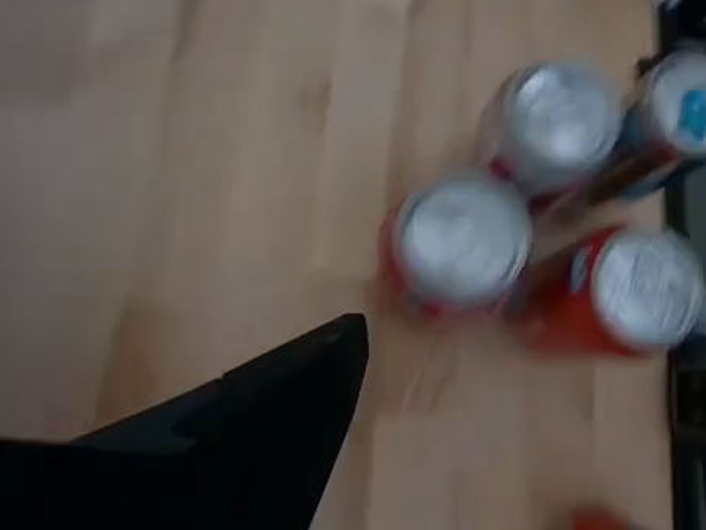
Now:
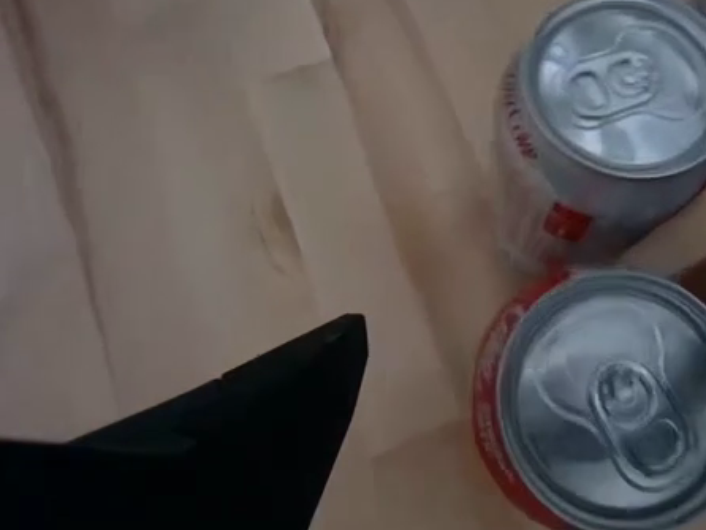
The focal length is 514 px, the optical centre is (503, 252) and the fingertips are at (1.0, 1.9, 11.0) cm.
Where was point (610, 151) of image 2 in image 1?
[539, 138]
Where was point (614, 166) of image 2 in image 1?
[537, 148]
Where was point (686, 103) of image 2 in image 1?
[589, 134]
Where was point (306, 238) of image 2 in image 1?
[333, 120]
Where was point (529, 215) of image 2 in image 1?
[482, 159]
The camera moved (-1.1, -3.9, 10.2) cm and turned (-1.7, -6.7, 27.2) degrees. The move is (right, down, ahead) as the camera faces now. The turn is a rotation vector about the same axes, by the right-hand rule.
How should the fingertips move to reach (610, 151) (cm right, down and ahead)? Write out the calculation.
Same point in image 1: (539, 138)
Lens distortion: small
With the camera's turn undone = (539, 138) rotated by (1.7, 6.7, -27.2) degrees = (537, 103)
Disparity in x = 537 − 610 = -73 px
Pixels from centre = 537 − 503 = 34 px
Depth = (focal length × move right − pixels from centre × move ahead) ÷ disparity = (514 × (-1.1) − 34 × 10.2) ÷ (-73) = (-565.4 − 346.8) ÷ (-73) = -912.2 ÷ (-73) = 12.5 cm
Right of the camera = (x − centre x) × depth ÷ focal length = (610 − 503) × 12.5 ÷ 514 = 2.6 cm
Down from the camera = (y − centre y) × depth ÷ focal length = (151 − 252) × 12.5 ÷ 514 = -2.5 cm
Offset = (right, down, depth) − fingertips = (2.6, -2.5, 12.5) − (1.0, 1.9, 11.0) = (1.6, -4.4, 1.5) cm
If I closed now, would that point be between the fingertips? no
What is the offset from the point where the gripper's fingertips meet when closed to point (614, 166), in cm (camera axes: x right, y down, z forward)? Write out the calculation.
Same point in image 1: (537, 148)
Lens distortion: small
With the camera's turn undone = (537, 148) rotated by (1.7, 6.7, -27.2) degrees = (540, 113)
Disparity in x = 540 − 614 = -74 px
Pixels from centre = 540 − 503 = 37 px
Depth = (focal length × move right − pixels from centre × move ahead) ÷ disparity = (514 × (-1.1) − 37 × 10.2) ÷ (-74) = (-565.4 − 377.4) ÷ (-74) = -942.8 ÷ (-74) = 12.7 cm
Right of the camera = (x − centre x) × depth ÷ focal length = (614 − 503) × 12.7 ÷ 514 = 2.7 cm
Down from the camera = (y − centre y) × depth ÷ focal length = (166 − 252) × 12.7 ÷ 514 = -2.1 cm
Offset = (right, down, depth) − fingertips = (2.7, -2.1, 12.7) − (1.0, 1.9, 11.0) = (1.7, -4.0, 1.7) cm
If I closed now, would that point be between the fingertips? no
